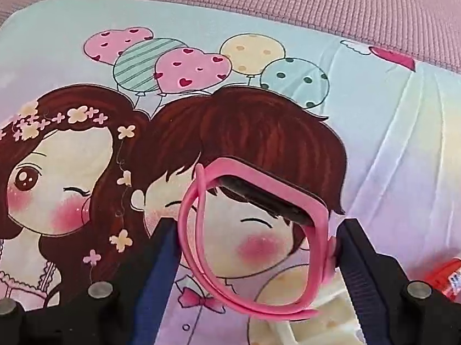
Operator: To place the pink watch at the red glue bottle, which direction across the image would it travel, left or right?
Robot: right
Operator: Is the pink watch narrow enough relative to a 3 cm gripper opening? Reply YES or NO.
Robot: NO
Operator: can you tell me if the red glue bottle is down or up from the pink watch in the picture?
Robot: down
